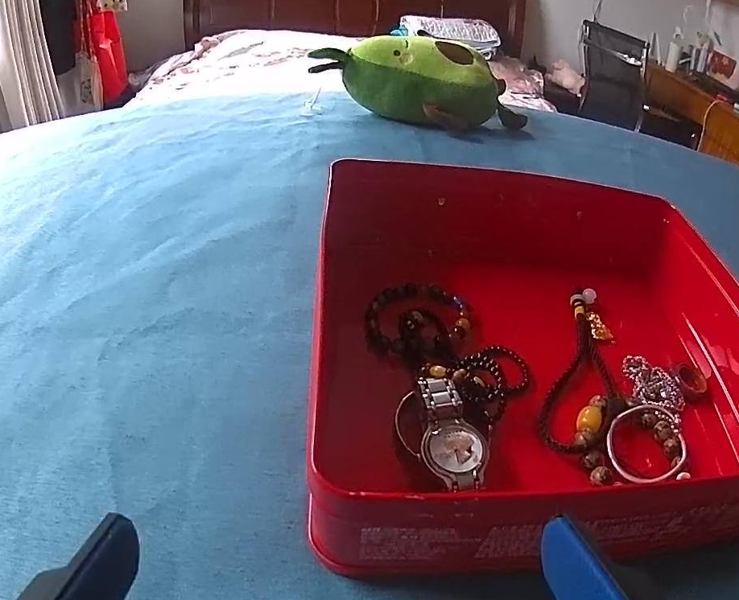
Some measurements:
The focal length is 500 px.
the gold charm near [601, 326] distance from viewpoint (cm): 30
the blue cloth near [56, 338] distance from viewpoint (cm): 26
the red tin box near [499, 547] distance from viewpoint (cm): 16
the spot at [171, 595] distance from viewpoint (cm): 16
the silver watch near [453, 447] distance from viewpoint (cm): 20
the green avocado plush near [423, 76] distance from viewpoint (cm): 51
